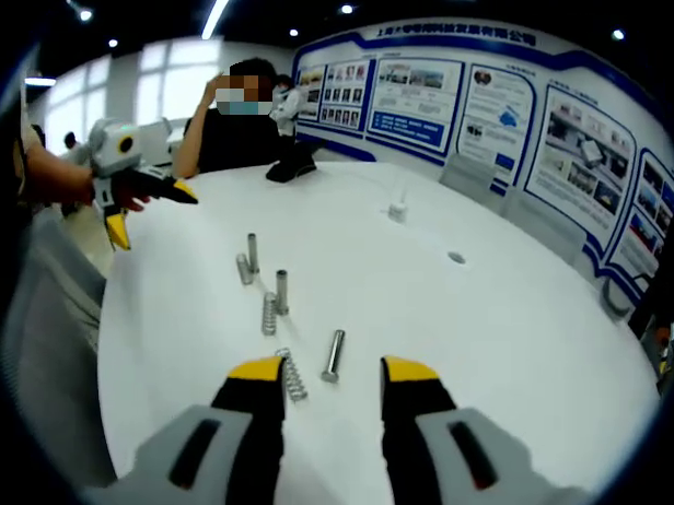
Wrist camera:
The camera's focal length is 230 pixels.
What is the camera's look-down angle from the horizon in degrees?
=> Approx. 34 deg
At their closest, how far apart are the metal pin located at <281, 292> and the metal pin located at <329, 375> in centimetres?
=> Approx. 6.0 cm
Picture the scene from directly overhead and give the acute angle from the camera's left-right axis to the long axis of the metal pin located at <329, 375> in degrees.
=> Approx. 83 deg
